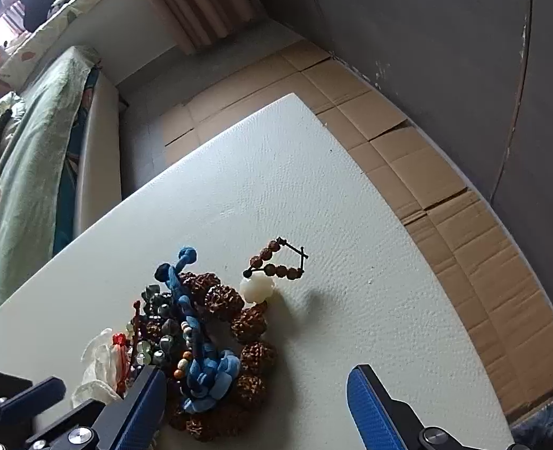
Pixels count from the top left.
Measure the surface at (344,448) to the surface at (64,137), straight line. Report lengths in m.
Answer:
0.917
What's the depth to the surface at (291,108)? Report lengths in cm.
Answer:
25.5
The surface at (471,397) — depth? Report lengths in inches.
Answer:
4.4
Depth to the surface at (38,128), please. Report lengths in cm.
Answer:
63.3
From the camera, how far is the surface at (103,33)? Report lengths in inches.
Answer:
48.1
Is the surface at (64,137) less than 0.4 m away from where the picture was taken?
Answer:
no
